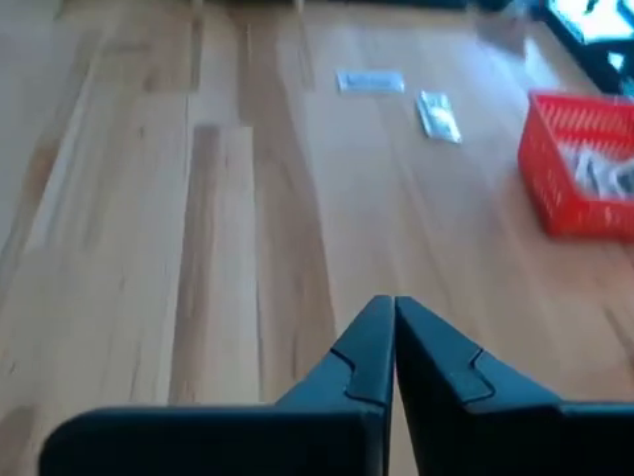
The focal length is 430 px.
**Please tell me whether point (114,183) or point (311,344) is farther from the camera.
(A) point (311,344)
(B) point (114,183)**
(B) point (114,183)

**point (111,76) vs point (303,221), which is further away
(A) point (303,221)
(B) point (111,76)**
(B) point (111,76)

**closest to cam between point (124,161) and point (1,295)?
(A) point (1,295)
(B) point (124,161)**
(A) point (1,295)

**How much distance separates the camera from point (522,321)?
(A) 46.0 centimeters
(B) 81.9 centimeters
(C) 146.0 centimeters
(D) 25.8 centimeters**
(D) 25.8 centimeters

**How far apart are point (124,161) and point (111,76) in real space, point to point?
(A) 10.5 centimeters
(B) 21.7 centimeters**
(A) 10.5 centimeters

**Between point (303,221) and point (114,183), what's the distance?
(A) 4.3 centimeters
(B) 13.0 centimeters
(C) 7.5 centimeters**
(B) 13.0 centimeters

